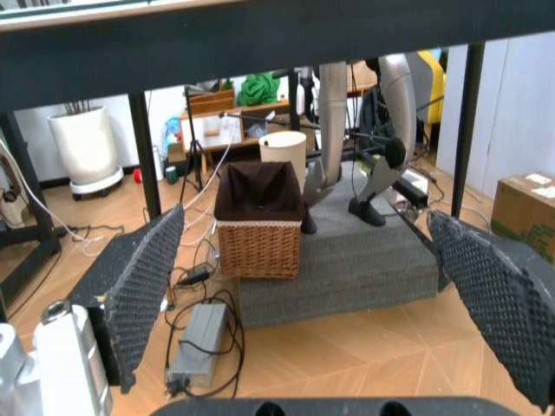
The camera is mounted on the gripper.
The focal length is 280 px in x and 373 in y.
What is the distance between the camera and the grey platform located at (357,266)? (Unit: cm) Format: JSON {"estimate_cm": 108.0}
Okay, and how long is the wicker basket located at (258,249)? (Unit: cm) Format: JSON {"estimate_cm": 28.2}
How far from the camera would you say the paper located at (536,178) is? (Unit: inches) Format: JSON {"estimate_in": 50.5}
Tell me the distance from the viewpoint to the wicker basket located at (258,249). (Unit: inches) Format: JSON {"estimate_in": 39.9}
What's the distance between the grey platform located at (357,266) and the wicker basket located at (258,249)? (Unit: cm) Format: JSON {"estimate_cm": 38.9}
